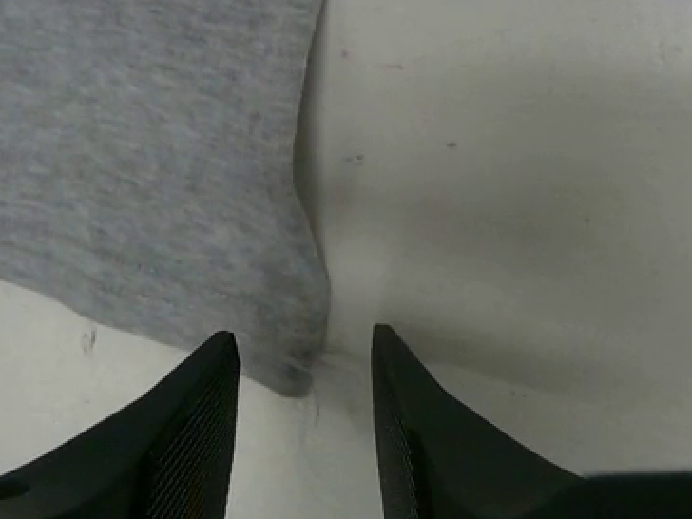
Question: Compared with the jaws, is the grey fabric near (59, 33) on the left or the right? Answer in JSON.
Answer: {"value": "left"}

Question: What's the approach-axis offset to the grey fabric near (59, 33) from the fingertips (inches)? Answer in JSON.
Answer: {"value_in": 2.9}

